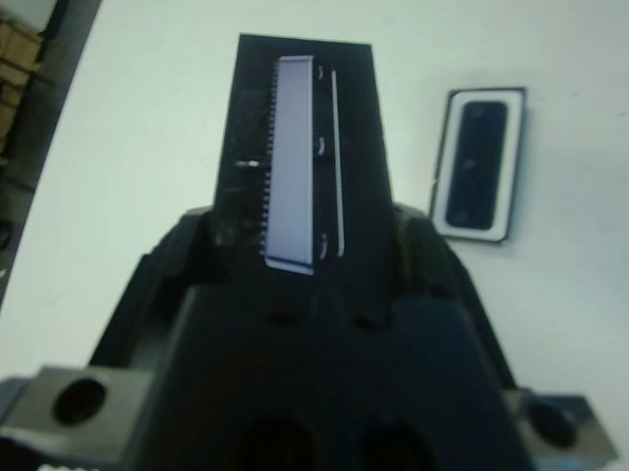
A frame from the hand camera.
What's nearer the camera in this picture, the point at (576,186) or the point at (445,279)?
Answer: The point at (445,279)
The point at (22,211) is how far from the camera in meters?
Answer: About 1.756 metres
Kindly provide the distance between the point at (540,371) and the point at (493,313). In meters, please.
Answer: About 0.042 metres
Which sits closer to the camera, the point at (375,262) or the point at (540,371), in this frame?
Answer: The point at (375,262)
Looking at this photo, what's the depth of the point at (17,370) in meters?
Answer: About 0.390 metres
